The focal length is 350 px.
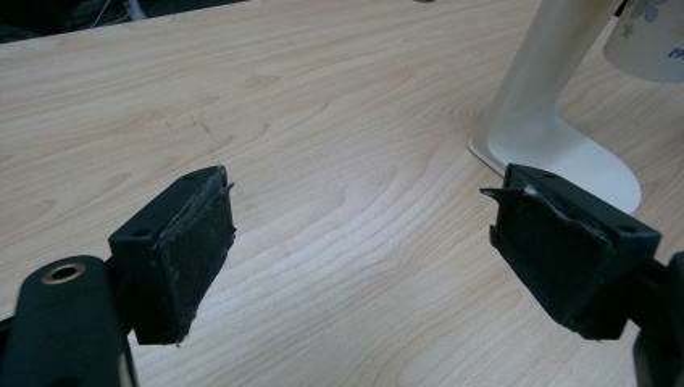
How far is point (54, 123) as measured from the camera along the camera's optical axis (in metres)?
0.287

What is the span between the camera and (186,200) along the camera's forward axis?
8.3 cm

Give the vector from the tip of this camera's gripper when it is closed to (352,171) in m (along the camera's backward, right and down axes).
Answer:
(-0.174, 0.003, -0.013)

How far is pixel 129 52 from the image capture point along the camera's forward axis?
0.365 meters

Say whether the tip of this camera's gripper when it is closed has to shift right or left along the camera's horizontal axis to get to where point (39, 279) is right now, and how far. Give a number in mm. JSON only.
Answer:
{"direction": "left", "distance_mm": 60}

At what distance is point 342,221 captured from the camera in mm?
250

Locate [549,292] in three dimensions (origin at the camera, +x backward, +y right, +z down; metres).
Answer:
(-0.084, 0.050, 0.024)

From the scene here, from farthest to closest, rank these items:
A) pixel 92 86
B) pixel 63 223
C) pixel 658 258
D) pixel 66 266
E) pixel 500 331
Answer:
pixel 92 86
pixel 658 258
pixel 63 223
pixel 500 331
pixel 66 266

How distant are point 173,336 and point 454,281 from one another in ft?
0.622

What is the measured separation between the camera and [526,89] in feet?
0.887

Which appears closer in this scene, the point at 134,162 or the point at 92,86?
the point at 134,162

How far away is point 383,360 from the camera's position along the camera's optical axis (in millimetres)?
192

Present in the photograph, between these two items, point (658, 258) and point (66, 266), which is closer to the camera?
point (66, 266)

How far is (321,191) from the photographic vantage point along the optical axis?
26.7cm

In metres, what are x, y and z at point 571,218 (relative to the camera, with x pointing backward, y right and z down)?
(-0.077, 0.051, 0.005)

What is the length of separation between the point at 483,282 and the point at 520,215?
15.2 cm

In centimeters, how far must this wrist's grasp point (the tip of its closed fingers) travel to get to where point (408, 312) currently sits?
13.4

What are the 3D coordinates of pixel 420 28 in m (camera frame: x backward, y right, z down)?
(-0.460, 0.103, -0.218)

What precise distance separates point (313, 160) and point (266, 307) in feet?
0.413

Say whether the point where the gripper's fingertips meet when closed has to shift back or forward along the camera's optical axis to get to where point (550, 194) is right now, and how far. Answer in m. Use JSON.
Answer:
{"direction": "back", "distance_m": 0.023}

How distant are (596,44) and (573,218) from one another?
1.769ft

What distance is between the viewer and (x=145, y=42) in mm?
380

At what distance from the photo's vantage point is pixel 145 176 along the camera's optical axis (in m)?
0.261

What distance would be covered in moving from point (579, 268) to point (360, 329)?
0.148 meters

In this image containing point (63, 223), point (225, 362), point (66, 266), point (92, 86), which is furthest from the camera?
point (92, 86)

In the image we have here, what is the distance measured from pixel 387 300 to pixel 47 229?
0.733 feet

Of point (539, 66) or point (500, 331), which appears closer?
point (500, 331)
